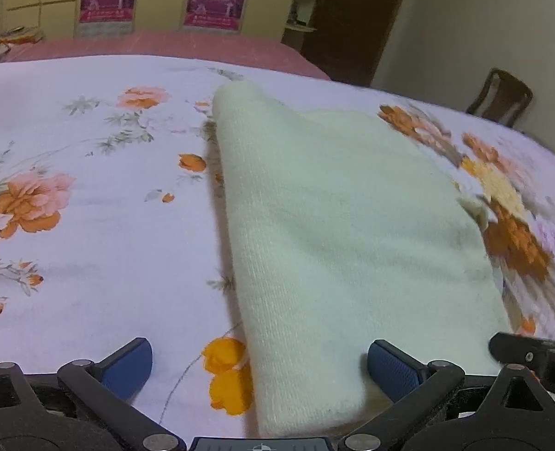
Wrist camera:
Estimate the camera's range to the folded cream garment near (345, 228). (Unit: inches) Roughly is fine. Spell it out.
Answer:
Seven inches.
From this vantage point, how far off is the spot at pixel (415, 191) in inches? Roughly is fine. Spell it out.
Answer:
Nine inches.
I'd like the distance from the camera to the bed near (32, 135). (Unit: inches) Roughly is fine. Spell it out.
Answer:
Ten inches.
